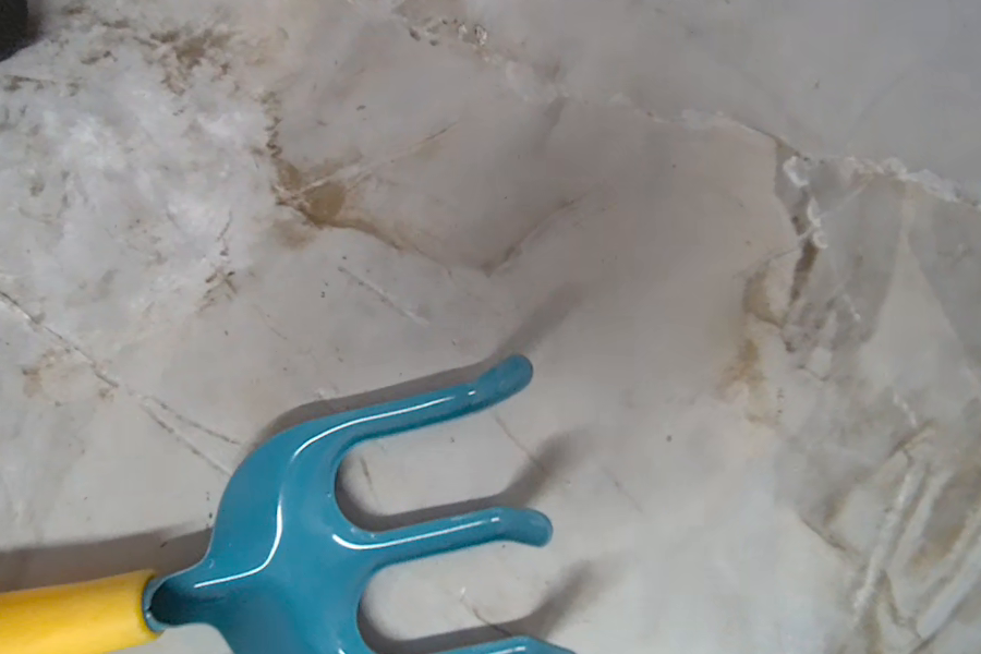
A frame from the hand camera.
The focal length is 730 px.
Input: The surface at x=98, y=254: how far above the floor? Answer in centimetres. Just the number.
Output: 0.0
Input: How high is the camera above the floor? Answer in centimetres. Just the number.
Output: 20.4
